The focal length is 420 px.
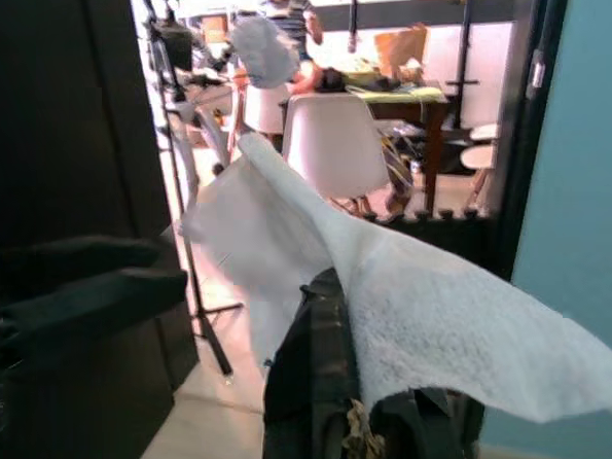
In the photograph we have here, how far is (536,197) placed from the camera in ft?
2.289

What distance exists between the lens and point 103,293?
14.4 cm

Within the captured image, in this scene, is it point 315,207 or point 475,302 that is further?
point 315,207

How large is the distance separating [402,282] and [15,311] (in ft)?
0.399

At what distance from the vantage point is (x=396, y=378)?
0.062 metres

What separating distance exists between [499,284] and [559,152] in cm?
70.9

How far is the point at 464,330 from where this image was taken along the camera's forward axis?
0.063 m

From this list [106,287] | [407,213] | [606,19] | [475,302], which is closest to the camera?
[475,302]

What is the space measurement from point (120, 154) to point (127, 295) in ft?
2.728

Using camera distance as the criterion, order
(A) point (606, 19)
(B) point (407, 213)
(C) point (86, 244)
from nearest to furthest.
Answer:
(C) point (86, 244) → (A) point (606, 19) → (B) point (407, 213)

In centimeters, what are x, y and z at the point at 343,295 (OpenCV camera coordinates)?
(0.7, 1.2, 7.7)

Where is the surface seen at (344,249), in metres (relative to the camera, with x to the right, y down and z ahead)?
(0.008, 0.004, 0.089)

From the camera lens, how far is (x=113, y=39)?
0.851 m

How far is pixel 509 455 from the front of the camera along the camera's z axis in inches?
36.74

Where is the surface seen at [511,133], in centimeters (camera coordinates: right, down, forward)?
(34.9, -16.3, 71.4)

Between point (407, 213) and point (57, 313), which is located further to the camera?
point (407, 213)

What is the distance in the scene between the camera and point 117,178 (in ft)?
2.892

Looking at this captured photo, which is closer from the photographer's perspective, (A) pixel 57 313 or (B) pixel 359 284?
(B) pixel 359 284

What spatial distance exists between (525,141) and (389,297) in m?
0.706

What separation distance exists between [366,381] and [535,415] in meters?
0.027

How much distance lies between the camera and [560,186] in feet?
2.233

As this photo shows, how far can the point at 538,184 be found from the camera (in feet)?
2.260

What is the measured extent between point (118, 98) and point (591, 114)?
2.833 ft
